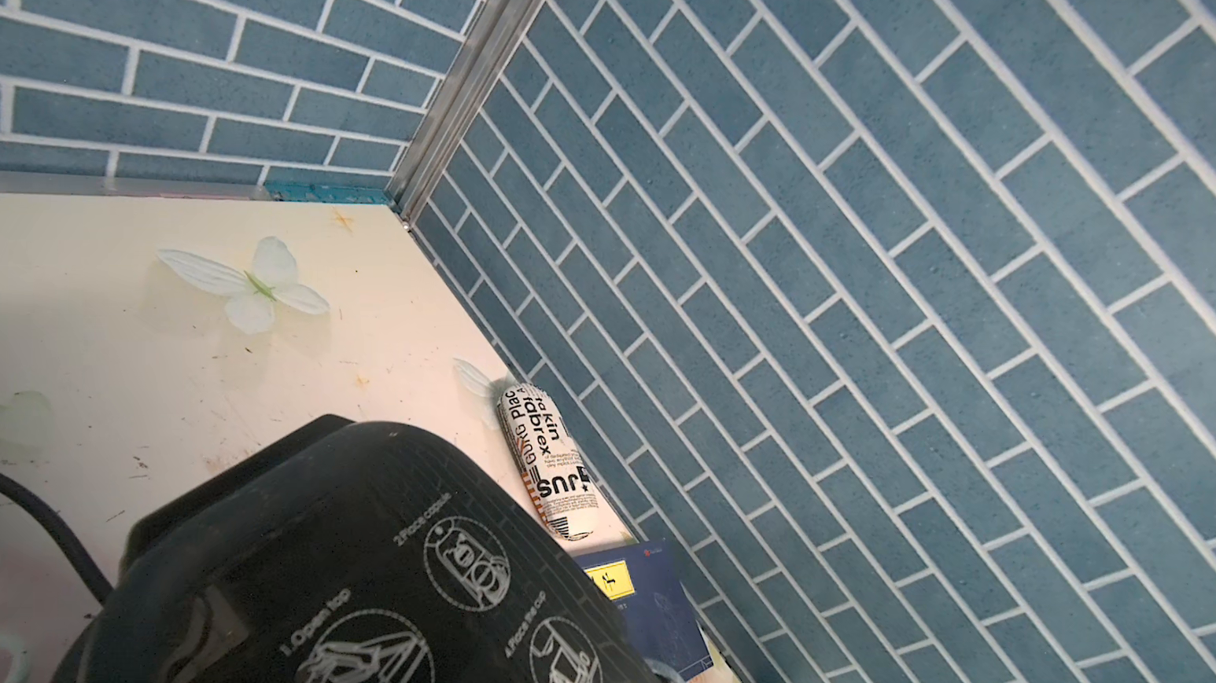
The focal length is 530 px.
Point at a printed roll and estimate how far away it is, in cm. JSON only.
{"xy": [552, 468], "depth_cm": 49.5}
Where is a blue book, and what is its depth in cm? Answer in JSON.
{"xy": [631, 572], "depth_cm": 52.6}
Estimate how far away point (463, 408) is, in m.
0.502
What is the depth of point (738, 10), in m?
0.444
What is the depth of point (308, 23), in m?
0.413
